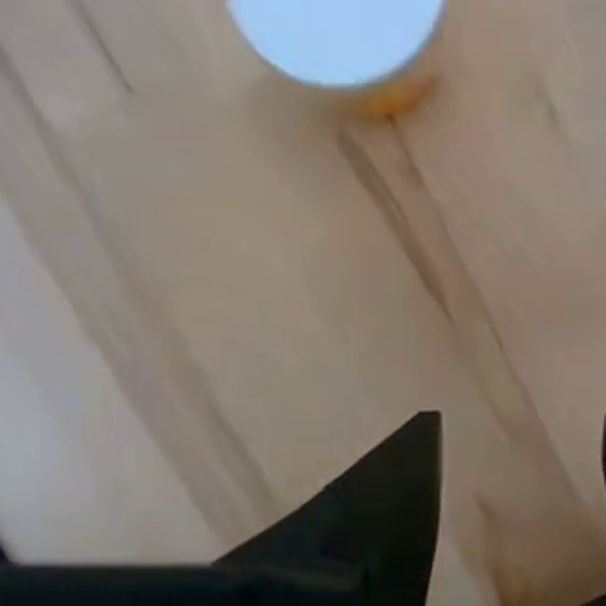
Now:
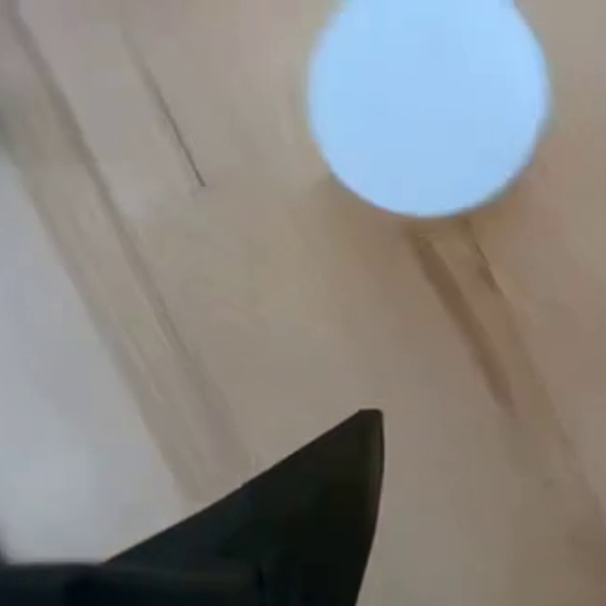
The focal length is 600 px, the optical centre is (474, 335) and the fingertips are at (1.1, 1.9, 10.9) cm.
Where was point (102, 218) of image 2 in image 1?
[31, 132]
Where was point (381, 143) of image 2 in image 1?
[294, 11]
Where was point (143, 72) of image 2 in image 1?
out of view
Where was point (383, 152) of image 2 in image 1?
[296, 21]
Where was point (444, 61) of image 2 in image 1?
out of view
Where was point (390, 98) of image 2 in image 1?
out of view
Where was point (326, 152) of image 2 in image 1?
[245, 29]
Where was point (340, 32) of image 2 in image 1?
out of view
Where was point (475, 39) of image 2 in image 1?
out of view
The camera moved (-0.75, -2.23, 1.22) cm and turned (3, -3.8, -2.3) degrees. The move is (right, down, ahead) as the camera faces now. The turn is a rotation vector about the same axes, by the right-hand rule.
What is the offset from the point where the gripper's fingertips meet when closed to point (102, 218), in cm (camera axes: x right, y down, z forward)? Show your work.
Match in image 1: (31, 132)
Lens distortion: small
With the camera's turn undone = (31, 132) rotated by (-3, 3.8, 2.3) degrees = (103, 159)
Shift in y = 159 - 218 = -59 px
Pixels from centre = 159 - 335 = -176 px
Depth = (focal length * move down - pixels from centre * move ahead) / shift = (600 * (-2.23) - (-176) * 1.22) / (-59) = (-1338 - (-214.72)) / (-59) = -1123.28 / (-59) = 19.0 cm
Right of the camera = (x - centre x) * depth / focal length = (102 - 474) * 19.0 / 600 = -11.8 cm
Down from the camera = (y - centre y) * depth / focal length = (218 - 335) * 19.0 / 600 = -3.7 cm
Offset = (right, down, depth) - fingertips = (-11.8, -3.7, 19.0) - (1.1, 1.9, 10.9) = (-12.9, -5.6, 8.1) cm
Between the fingers? no
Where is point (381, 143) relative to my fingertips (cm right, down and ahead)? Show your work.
Match in image 1: (294, 11)
Lens distortion: small
With the camera's turn undone = (294, 11) rotated by (-3, 3.8, 2.3) degrees = (353, 50)
Shift in y = 50 - 143 = -93 px
Pixels from centre = 50 - 335 = -285 px
Depth = (focal length * move down - pixels from centre * move ahead) / shift = (600 * (-2.23) - (-285) * 1.22) / (-93) = (-1338 - (-347.7)) / (-93) = -990.3 / (-93) = 10.6 cm
Right of the camera = (x - centre x) * depth / focal length = (381 - 474) * 10.6 / 600 = -1.6 cm
Down from the camera = (y - centre y) * depth / focal length = (143 - 335) * 10.6 / 600 = -3.4 cm
Offset = (right, down, depth) - fingertips = (-1.6, -3.4, 10.6) - (1.1, 1.9, 10.9) = (-2.7, -5.3, -0.3) cm
Between the fingers? no
